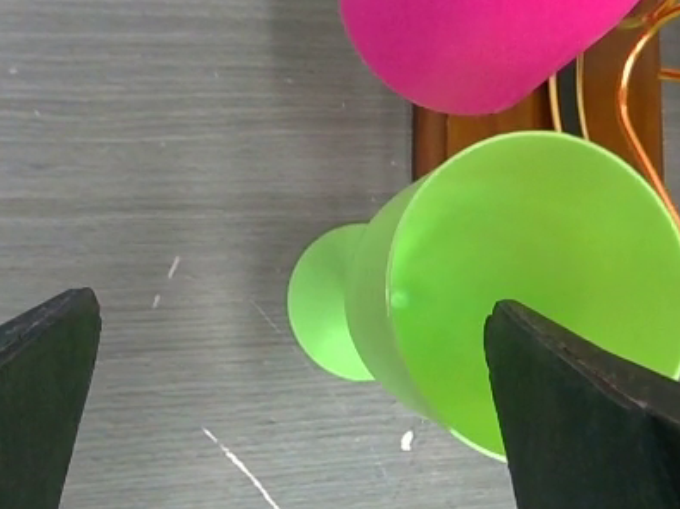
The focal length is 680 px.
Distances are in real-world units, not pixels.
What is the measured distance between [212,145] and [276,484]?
16.0 centimetres

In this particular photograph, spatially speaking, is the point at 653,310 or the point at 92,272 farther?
the point at 92,272

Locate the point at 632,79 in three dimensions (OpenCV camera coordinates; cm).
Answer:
(15.4, -9.2, 35.9)

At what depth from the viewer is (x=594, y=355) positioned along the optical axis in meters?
0.110

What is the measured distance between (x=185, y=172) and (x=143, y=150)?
0.022 metres

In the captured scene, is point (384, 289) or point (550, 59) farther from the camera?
point (550, 59)

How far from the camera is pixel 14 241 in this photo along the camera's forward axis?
290 mm

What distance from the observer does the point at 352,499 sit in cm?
31.8

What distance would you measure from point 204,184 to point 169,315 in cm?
6.3

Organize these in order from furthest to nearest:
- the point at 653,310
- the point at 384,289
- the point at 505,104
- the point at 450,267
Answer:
the point at 450,267 → the point at 505,104 → the point at 653,310 → the point at 384,289

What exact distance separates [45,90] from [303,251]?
14.1 cm

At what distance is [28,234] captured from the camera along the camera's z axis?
292 millimetres

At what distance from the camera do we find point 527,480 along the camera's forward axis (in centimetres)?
12.5

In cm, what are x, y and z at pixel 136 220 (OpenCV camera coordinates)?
(-9.3, -1.5, 30.4)

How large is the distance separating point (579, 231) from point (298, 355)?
15.5cm

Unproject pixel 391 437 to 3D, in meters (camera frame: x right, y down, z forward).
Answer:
(0.024, 0.087, 0.325)

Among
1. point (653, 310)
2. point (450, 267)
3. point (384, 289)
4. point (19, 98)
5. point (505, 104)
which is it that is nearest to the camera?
point (384, 289)

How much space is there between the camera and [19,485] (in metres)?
0.107

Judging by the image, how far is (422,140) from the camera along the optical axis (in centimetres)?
33.5

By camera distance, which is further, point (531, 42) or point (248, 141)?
point (248, 141)

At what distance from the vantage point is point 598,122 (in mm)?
345

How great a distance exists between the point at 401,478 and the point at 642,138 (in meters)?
0.215

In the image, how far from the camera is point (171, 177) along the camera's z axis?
0.309 meters
